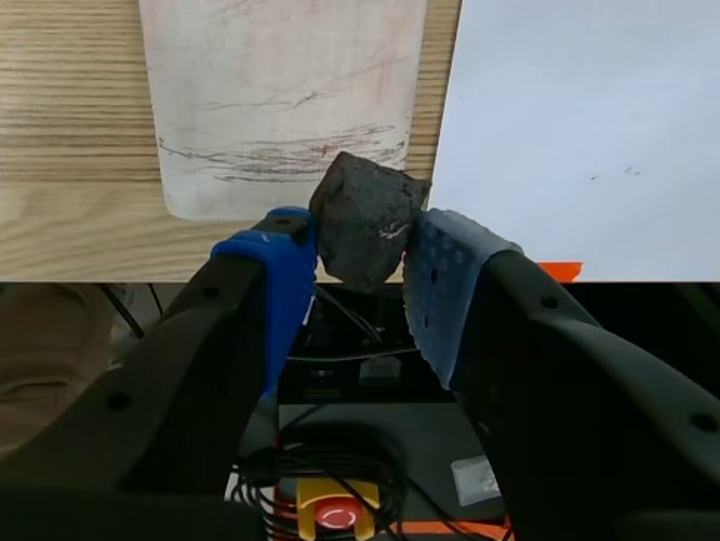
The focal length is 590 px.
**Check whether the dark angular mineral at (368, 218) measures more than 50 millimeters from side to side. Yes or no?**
No.

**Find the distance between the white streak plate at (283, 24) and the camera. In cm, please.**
12.5 centimeters.

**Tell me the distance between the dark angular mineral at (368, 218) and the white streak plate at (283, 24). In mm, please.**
45 millimeters.

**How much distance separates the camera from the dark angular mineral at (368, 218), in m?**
0.124 meters.

